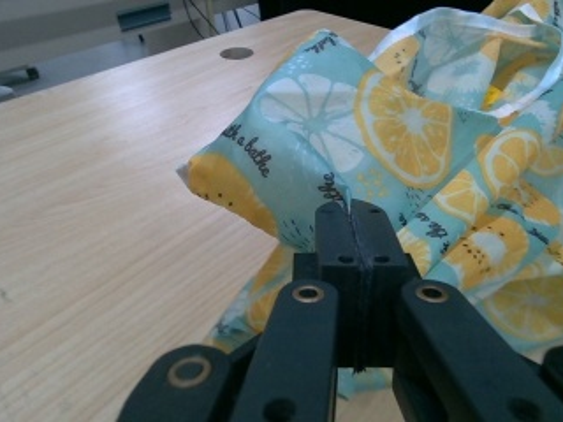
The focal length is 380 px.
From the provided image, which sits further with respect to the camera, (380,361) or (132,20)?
(132,20)

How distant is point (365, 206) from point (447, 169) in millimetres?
67

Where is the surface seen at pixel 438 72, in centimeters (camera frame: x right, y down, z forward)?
(8.2, -7.1, 19.1)

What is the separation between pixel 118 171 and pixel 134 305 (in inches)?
6.13

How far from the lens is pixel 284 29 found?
0.651 metres

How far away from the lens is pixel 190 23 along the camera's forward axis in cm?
160.7

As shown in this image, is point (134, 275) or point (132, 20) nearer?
point (134, 275)

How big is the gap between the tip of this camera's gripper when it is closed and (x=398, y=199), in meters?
0.040

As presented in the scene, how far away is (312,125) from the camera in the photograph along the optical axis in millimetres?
127

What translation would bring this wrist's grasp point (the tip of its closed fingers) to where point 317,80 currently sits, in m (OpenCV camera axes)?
(-0.004, -0.055, 0.024)

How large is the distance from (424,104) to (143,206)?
0.243m

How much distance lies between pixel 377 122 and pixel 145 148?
0.989 ft

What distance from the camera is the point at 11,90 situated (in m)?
1.674

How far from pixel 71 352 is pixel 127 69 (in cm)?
42.5

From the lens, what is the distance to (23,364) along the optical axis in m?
0.225

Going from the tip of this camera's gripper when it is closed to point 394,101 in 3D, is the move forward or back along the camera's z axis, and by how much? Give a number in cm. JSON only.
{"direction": "forward", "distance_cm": 3.7}

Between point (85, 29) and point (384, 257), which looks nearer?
point (384, 257)

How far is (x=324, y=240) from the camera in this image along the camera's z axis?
0.288ft

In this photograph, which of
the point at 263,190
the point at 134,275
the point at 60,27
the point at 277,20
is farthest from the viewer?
the point at 60,27

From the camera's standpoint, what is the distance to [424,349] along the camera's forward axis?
2.35 inches

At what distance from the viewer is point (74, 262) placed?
28.1 centimetres

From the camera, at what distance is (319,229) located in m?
0.093

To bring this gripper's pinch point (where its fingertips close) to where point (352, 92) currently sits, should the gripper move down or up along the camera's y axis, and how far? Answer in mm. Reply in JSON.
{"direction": "up", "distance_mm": 52}

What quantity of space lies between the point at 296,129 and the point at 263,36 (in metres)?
0.568

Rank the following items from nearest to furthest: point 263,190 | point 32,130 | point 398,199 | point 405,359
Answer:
point 405,359
point 263,190
point 398,199
point 32,130

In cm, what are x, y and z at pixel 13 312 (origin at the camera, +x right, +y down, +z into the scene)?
(-16.9, 6.4, 25.2)

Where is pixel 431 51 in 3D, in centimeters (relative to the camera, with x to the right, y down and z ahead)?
(8.1, -8.5, 19.8)
